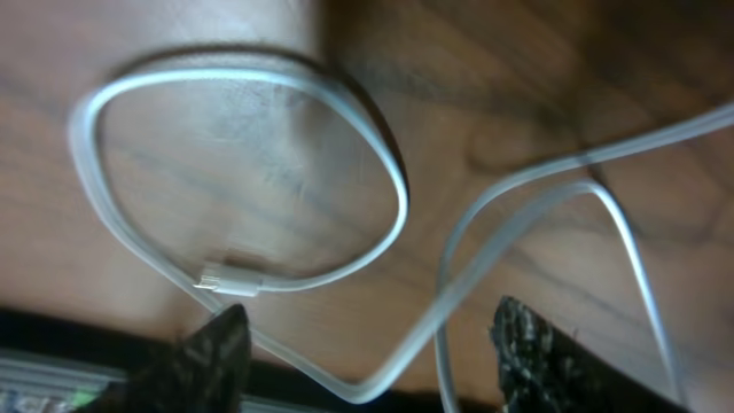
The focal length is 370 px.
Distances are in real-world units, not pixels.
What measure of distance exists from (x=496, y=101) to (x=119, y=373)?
22.8cm

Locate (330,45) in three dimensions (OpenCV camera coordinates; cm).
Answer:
(-0.9, -4.1, 9.6)

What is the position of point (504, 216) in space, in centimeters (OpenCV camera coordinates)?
(5.2, 0.4, 13.7)

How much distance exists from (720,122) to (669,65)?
2.9 centimetres

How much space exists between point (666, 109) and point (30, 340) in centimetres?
29.1

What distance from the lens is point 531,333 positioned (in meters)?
0.077

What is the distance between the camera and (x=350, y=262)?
0.513ft

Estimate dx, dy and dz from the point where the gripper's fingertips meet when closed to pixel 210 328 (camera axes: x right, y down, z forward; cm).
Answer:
(-3.5, -0.7, -1.0)

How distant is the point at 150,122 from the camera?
0.113 metres

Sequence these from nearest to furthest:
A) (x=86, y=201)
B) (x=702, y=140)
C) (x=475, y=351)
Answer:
(x=702, y=140), (x=86, y=201), (x=475, y=351)

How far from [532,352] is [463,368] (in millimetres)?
169

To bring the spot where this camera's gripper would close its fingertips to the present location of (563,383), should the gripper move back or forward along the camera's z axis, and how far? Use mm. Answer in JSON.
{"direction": "back", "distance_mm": 32}

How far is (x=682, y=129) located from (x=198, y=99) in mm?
144

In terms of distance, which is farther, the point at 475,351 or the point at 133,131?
the point at 475,351

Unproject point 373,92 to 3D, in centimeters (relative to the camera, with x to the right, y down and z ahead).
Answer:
(0.3, -3.2, 10.5)

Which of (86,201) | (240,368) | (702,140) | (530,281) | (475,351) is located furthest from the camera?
(475,351)

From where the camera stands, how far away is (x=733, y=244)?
0.146 m

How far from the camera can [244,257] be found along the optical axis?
0.156 m

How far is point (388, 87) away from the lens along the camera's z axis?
10.4cm

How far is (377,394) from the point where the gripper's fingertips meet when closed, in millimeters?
182

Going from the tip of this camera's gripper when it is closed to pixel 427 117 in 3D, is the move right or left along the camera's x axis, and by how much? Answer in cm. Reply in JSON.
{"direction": "right", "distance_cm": 1.9}

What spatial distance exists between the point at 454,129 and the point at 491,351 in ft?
0.490

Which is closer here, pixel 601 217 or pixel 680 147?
pixel 680 147

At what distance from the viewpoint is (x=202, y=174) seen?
12.7 cm

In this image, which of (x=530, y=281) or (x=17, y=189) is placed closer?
(x=17, y=189)

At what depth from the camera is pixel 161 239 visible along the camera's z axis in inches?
5.87

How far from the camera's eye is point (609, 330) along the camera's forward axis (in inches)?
7.54
